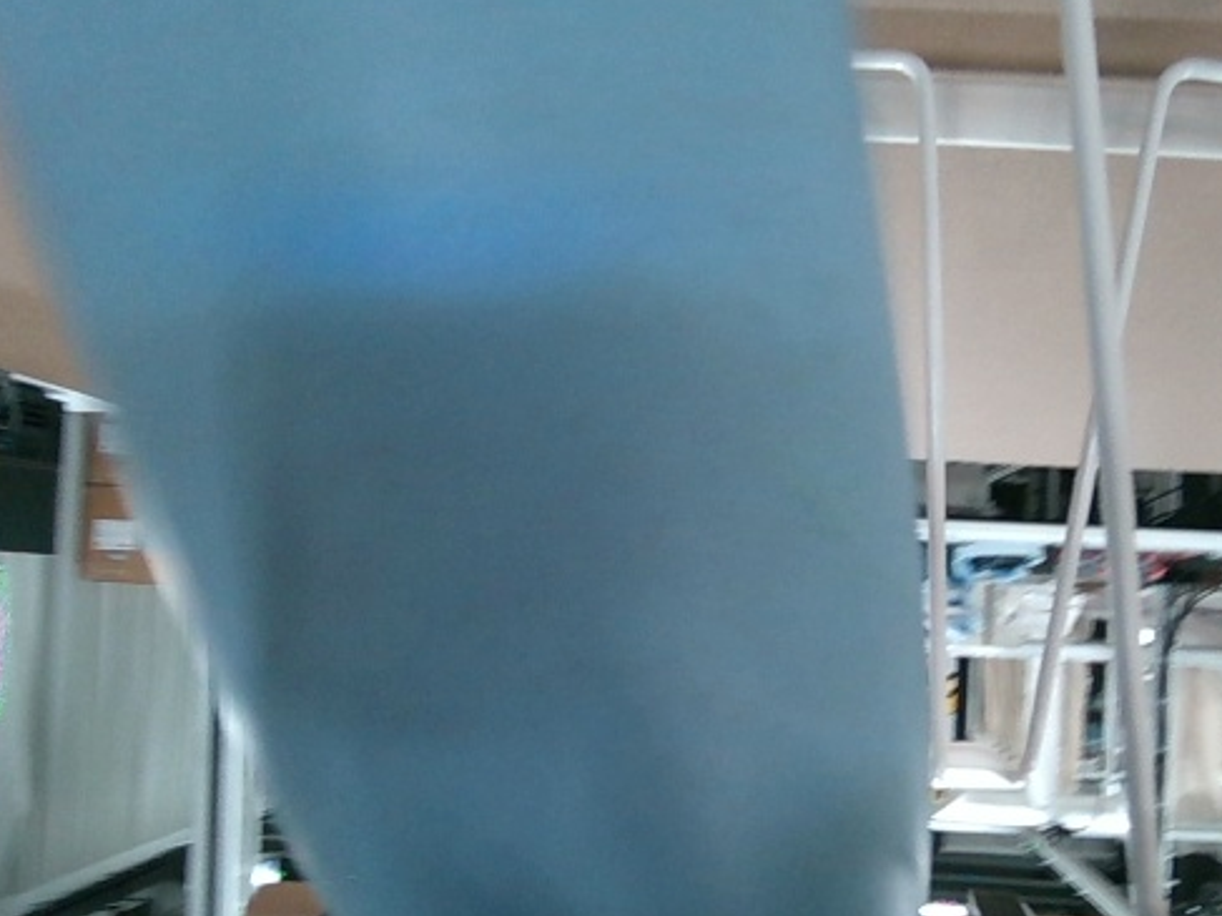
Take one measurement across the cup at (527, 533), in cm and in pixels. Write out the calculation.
Physical size ≈ 8.1 cm
Endpoints: (180, 584), (910, 478)
Size in the image = √((910 - 180)² + (584 - 478)²) = 738 px
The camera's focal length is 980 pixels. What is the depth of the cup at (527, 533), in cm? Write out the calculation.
Depth = focal length · physical size / size in the image = 980 · 8.1 / 738 = 10.8 cm
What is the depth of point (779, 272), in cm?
10.3
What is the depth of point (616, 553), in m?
0.10
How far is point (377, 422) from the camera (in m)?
0.10
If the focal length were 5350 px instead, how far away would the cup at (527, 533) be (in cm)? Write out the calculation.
Depth = focal length · physical size / size in the image = 5350 · 8.1 / 738 = 58.7 cm
